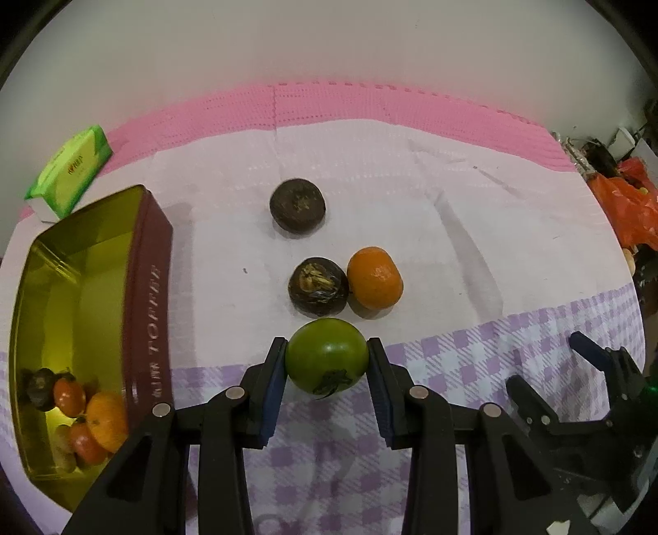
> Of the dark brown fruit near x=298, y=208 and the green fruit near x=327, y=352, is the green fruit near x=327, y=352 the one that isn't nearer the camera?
no
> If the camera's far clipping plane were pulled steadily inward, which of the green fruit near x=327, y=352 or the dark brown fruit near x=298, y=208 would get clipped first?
the dark brown fruit
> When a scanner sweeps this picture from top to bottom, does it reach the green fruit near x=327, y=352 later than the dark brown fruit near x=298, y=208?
yes
